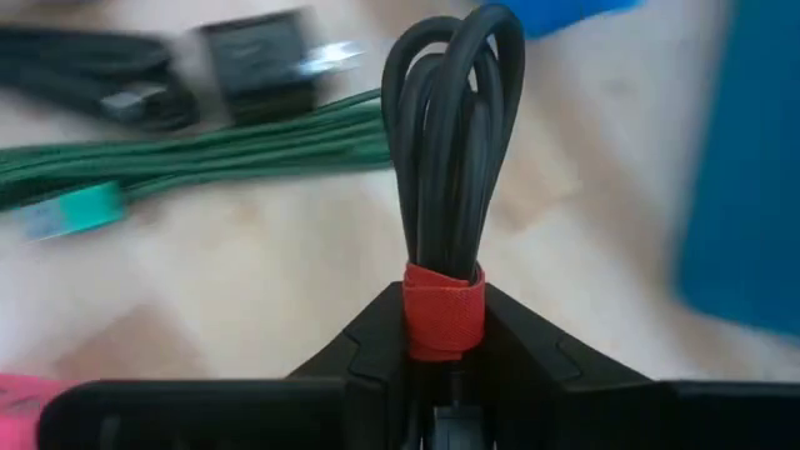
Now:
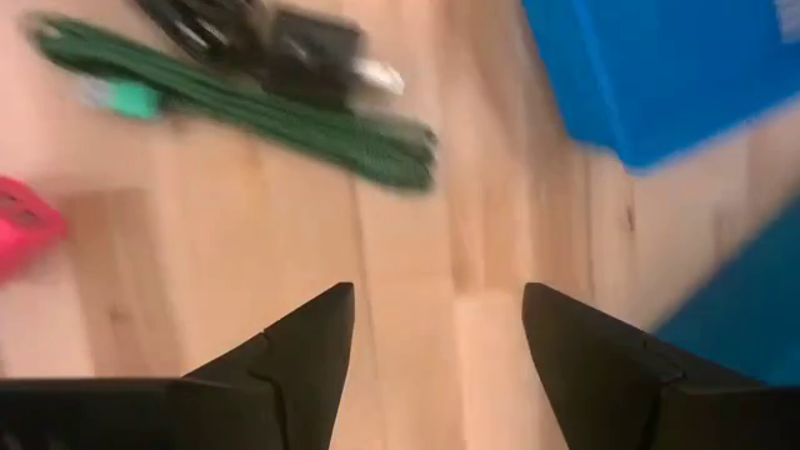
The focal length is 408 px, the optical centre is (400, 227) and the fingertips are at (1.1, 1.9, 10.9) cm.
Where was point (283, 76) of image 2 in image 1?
[242, 98]
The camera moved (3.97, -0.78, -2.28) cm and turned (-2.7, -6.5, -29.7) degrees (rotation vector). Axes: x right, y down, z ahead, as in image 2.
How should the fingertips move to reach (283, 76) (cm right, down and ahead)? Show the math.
Same point in image 1: (242, 98)
Lens distortion: small
With the camera's turn undone = (242, 98) rotated by (2.7, 6.5, 29.7) degrees = (376, 31)
Disparity in x = 376 - 283 = 93 px
Pixels from centre = 376 - 400 = -24 px
Depth = (focal length * move right - pixels from centre * move ahead) / disparity = (408 * 3.97 - (-24) * (-2.28)) / 93 = (1619.76 - 54.72) / 93 = 1565.04 / 93 = 16.8 cm
Right of the camera = (x - centre x) * depth / focal length = (283 - 400) * 16.8 / 408 = -4.8 cm
Down from the camera = (y - centre y) * depth / focal length = (76 - 227) * 16.8 / 408 = -6.2 cm
From the fingertips = (right, down, depth) - fingertips = (-4.8, -6.2, 16.8) - (1.1, 1.9, 10.9) = (-5.9, -8.1, 5.9) cm
Is that point where the fingertips would close? no
